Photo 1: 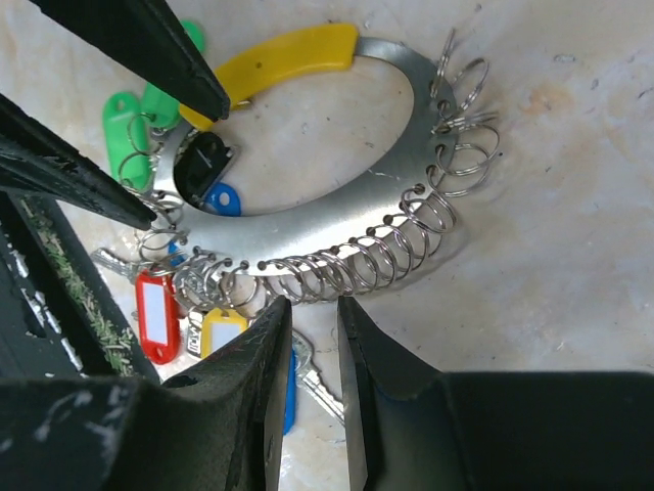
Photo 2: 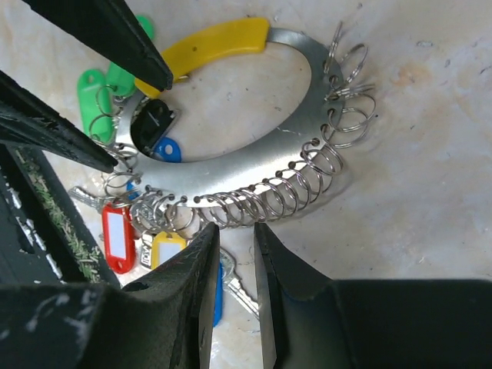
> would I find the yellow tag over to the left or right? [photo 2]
left
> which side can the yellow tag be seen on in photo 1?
left
